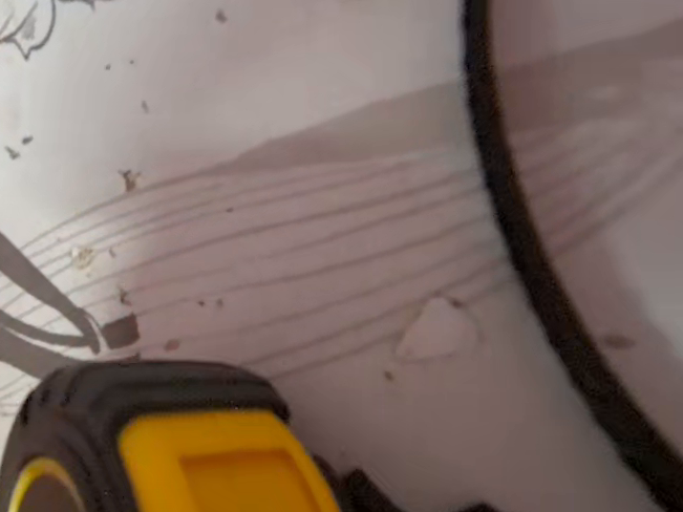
[INFO] distance from camera to the surface at column 593, row 192: 9.2 cm
[INFO] d_depth(the surface at column 228, row 81, the surface at column 167, row 396): 2.1 cm
[INFO] depth at the surface at column 254, row 38: 10.4 cm
[INFO] distant one of the surface at column 106, row 283, the surface at column 305, row 509: The surface at column 106, row 283
[INFO] camera-to-surface at column 494, row 457 distance: 10.3 cm
[INFO] the surface at column 593, row 192 to the surface at column 167, row 396 dist: 5.2 cm
